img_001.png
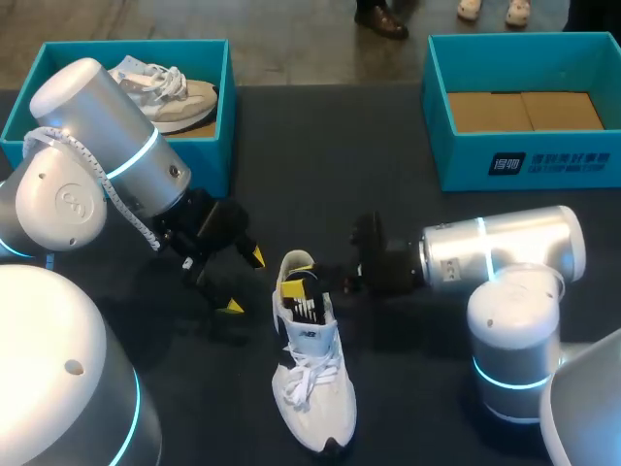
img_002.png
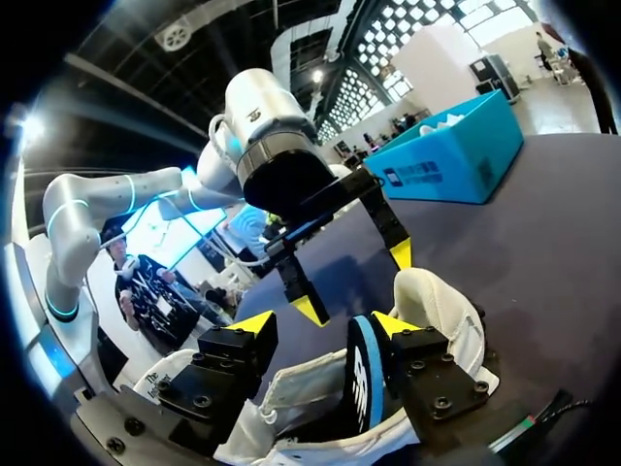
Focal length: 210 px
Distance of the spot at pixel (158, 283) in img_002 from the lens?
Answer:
107.3 centimeters
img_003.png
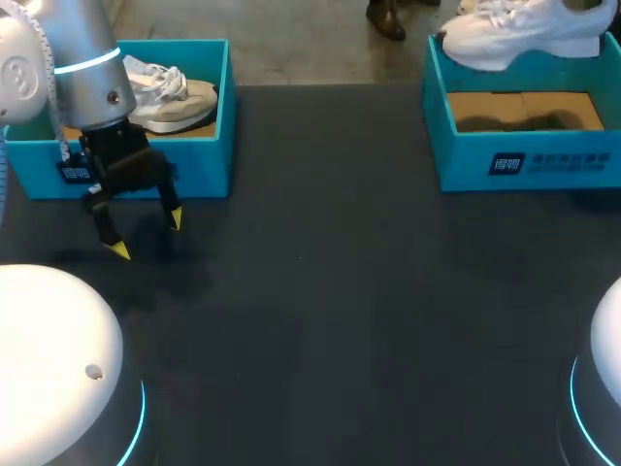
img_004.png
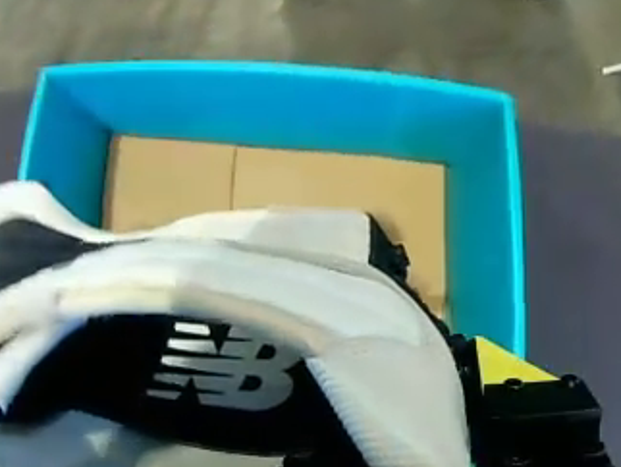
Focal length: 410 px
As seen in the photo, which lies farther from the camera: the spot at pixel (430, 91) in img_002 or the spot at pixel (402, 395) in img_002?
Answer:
the spot at pixel (430, 91) in img_002
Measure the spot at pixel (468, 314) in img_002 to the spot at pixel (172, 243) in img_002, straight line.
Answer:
196.8 centimeters
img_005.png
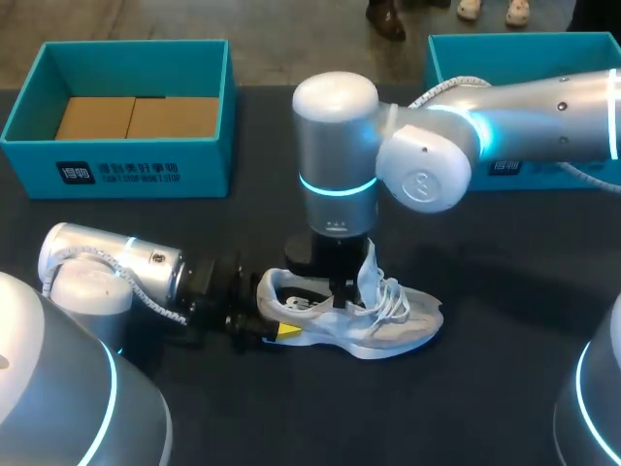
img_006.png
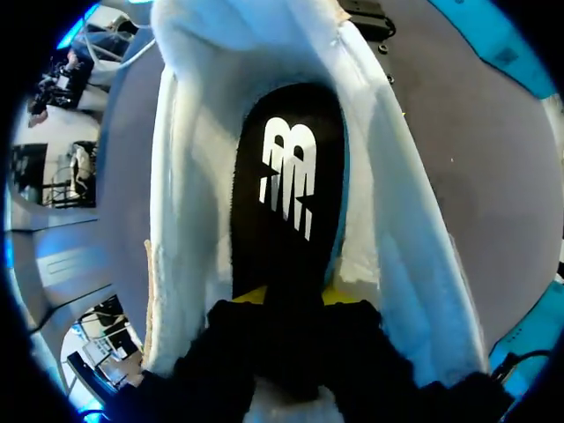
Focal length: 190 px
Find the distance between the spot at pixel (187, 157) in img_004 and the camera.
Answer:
38.8 centimeters
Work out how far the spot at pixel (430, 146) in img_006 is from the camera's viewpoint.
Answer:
10.4 centimeters
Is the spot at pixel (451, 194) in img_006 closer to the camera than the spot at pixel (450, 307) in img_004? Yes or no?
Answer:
yes
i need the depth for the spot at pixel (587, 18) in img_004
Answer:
125.3 centimeters
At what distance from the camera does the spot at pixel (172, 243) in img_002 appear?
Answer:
144.5 centimeters
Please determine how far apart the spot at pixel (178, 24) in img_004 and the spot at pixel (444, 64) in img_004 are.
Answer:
94.2 centimeters
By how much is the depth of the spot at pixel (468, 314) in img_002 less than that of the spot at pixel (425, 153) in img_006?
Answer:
2.4 centimeters
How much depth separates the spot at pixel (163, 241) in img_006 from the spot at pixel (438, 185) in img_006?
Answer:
5.6 centimeters
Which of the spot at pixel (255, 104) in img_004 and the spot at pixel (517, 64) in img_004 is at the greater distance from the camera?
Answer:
the spot at pixel (517, 64) in img_004
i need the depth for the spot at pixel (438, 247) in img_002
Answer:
28.2 centimeters
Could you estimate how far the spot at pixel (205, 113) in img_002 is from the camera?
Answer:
446.5 centimeters
